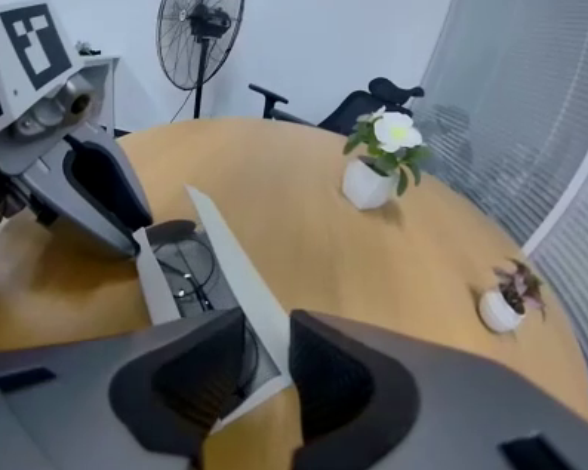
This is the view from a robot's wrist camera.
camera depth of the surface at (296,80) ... 50 in
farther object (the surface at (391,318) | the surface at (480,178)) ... The surface at (480,178)
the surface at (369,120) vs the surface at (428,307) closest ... The surface at (428,307)
